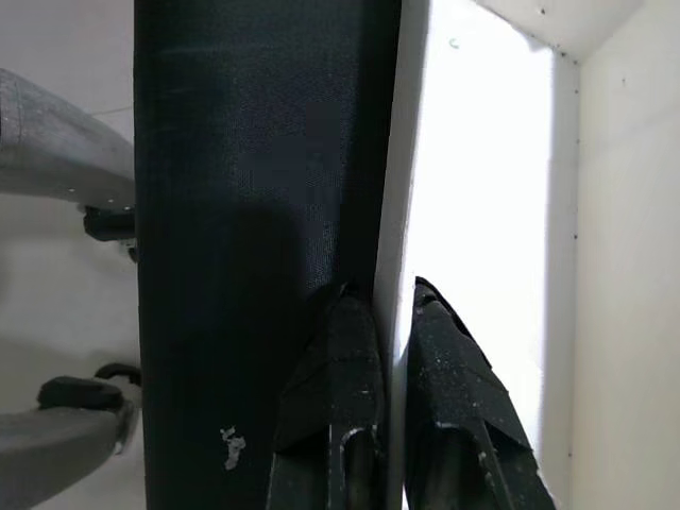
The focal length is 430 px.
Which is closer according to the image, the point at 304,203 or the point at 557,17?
the point at 304,203

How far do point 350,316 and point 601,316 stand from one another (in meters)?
0.147

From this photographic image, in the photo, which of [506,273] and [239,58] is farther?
[506,273]

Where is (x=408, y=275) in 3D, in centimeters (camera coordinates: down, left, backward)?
(0.5, -1.1, -7.3)

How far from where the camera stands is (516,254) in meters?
0.176

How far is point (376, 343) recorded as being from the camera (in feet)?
0.235

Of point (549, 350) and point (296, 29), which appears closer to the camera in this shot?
point (296, 29)

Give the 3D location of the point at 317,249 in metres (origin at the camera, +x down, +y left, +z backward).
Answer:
(0.000, 0.006, -0.111)

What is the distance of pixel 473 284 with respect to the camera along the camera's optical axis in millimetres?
165

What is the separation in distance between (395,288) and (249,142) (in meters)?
0.065

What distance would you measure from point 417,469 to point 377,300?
1.17 inches

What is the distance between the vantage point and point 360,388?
2.52 inches

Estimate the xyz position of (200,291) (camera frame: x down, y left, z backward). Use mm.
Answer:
(11, 36, -109)

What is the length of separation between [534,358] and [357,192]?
0.386 feet

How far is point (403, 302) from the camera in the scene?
73 mm

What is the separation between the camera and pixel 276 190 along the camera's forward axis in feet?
0.370

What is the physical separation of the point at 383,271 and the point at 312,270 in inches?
1.25

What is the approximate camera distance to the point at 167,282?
112 millimetres

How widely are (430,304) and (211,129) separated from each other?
7.8cm

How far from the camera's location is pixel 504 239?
0.173 meters

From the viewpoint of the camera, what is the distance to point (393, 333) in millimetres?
74
